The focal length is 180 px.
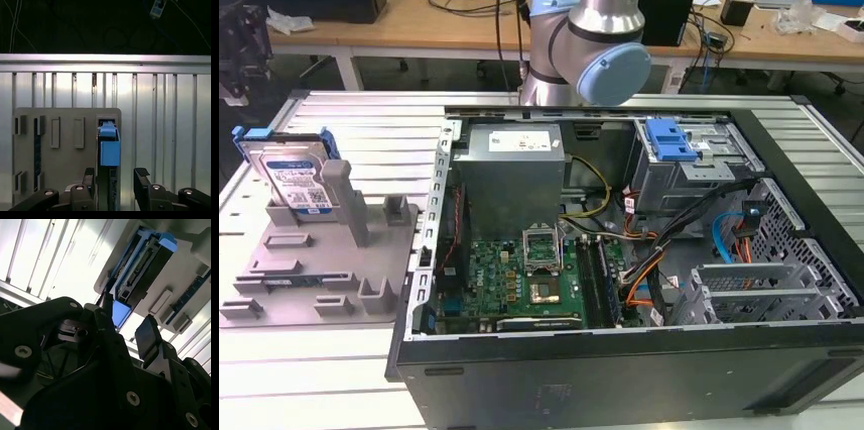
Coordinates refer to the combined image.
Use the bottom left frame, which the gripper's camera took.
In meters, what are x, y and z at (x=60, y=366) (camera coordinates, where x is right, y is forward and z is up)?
(-0.337, 1.330, -0.312)

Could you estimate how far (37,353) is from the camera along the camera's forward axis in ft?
0.222

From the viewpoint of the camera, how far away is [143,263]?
0.164 m

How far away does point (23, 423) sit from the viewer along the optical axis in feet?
0.172

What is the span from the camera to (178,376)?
0.280 ft

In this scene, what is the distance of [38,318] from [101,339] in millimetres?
32

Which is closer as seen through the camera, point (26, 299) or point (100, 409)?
point (100, 409)

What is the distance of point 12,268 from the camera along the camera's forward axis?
1.082 ft

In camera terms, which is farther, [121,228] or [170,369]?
[121,228]

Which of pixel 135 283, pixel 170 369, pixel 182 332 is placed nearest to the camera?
pixel 170 369

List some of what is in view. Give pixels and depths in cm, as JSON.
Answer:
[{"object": "disk", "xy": [144, 263], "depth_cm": 16.4}]

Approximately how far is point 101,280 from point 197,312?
20.9 centimetres

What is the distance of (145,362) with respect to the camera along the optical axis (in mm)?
122

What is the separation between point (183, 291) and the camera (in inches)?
12.85

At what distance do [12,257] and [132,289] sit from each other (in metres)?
0.255

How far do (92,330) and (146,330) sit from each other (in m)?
0.053

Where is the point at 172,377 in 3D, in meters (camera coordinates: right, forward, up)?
(0.033, 0.084, -0.026)

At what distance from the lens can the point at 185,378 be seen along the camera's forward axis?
0.283 feet
